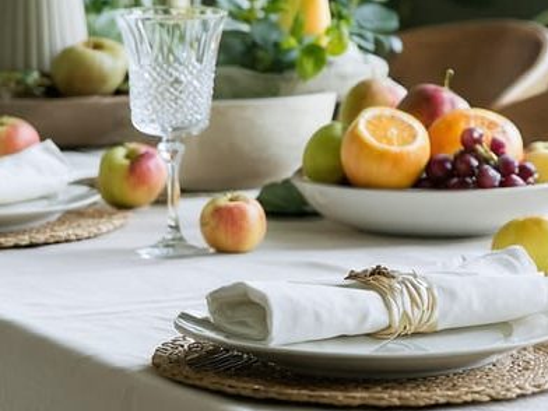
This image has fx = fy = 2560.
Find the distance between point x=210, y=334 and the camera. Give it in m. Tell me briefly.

Point x=210, y=334 has a depth from the camera of 1.746 m.

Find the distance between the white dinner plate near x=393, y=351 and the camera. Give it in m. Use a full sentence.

The white dinner plate near x=393, y=351 has a depth from the camera of 1.728 m.

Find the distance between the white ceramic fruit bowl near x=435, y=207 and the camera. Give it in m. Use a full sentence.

The white ceramic fruit bowl near x=435, y=207 has a depth from the camera of 2.255 m.

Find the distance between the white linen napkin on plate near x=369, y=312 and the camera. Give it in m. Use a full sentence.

The white linen napkin on plate near x=369, y=312 has a depth from the camera of 1.737 m.

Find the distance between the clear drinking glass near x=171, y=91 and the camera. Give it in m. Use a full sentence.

The clear drinking glass near x=171, y=91 has a depth from the camera of 2.231 m.

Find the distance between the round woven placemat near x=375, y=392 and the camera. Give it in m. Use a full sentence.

The round woven placemat near x=375, y=392 has a depth from the camera of 1.697 m.

